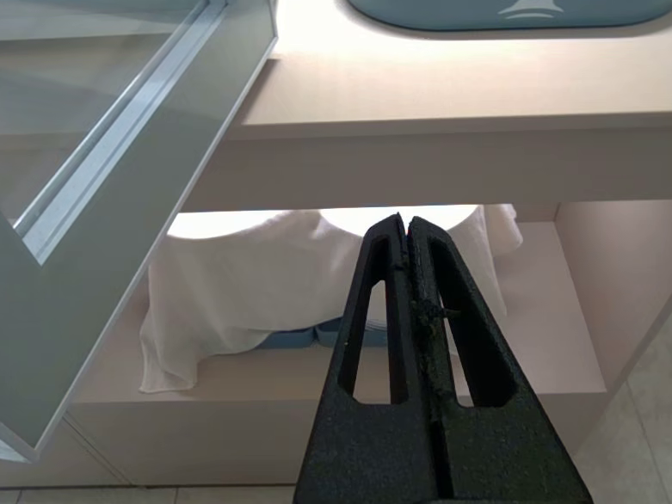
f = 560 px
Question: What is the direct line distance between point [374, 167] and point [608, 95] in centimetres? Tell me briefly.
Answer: Straight-line distance, point [374, 167] to point [608, 95]: 19.7 cm.

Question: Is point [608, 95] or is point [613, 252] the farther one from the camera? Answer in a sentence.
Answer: Of the pair point [608, 95] and point [613, 252], the one farther out is point [613, 252].

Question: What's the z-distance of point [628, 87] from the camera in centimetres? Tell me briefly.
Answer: The scene depth at point [628, 87] is 44.5 cm.

